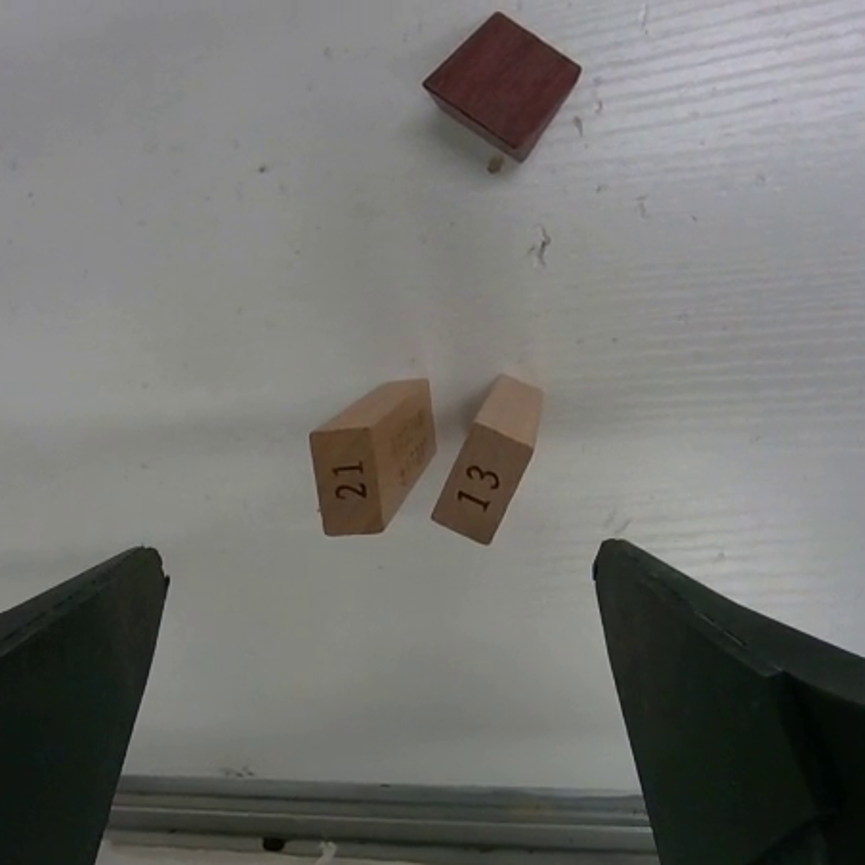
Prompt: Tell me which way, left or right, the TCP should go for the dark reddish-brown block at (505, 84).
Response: Right.

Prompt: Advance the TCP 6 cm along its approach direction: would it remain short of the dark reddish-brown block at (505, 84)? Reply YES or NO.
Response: YES.

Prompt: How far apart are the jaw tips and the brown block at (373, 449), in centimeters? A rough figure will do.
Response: 3 cm.

